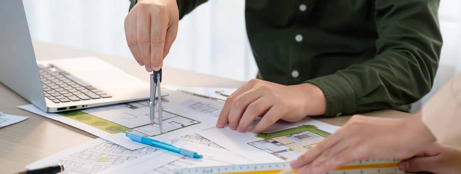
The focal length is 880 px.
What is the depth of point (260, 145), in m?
1.572
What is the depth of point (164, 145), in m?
1.543
